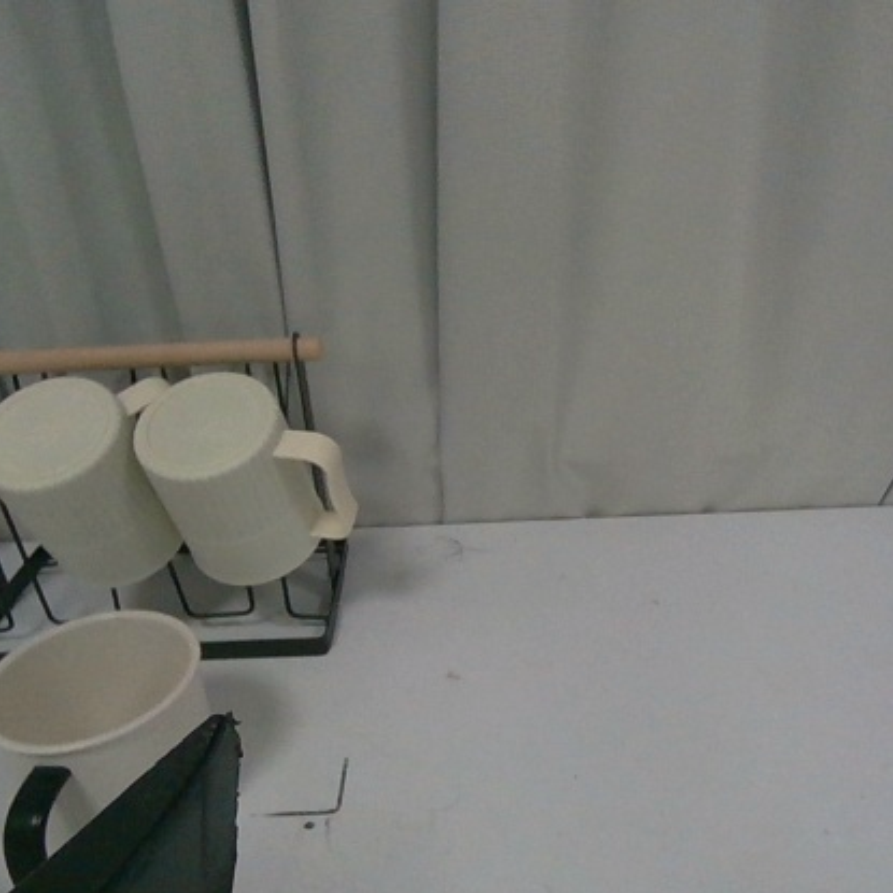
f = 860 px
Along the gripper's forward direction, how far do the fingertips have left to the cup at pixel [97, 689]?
That'd be 25.2 centimeters.
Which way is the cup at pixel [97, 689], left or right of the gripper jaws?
Should be left.
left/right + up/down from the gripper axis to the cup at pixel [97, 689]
Move the gripper 20.1 centimeters left and 21.4 centimeters down.
